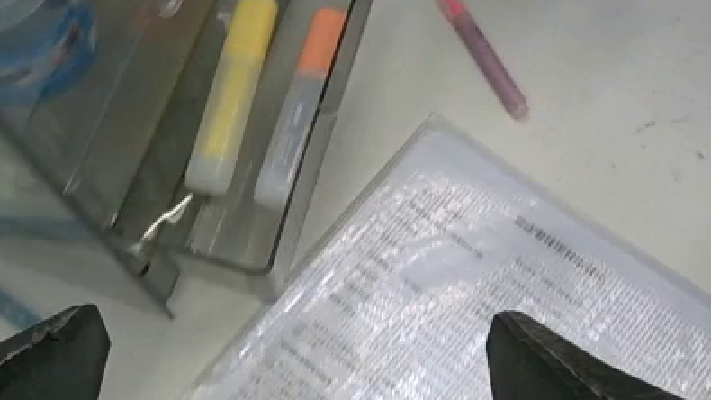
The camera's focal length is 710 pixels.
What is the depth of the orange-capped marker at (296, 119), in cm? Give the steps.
Actual size ≈ 11.6 cm
Opposite edges: (267, 208), (333, 9)
Size in the image = √((333 − 267)² + (208 − 9)²) = 210 px
Distance from the camera = focal length × actual size / size in the image = 710 × 11.6 / 210 = 39.2 cm
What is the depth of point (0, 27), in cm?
28.8
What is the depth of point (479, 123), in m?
0.445
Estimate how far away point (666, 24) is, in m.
0.466
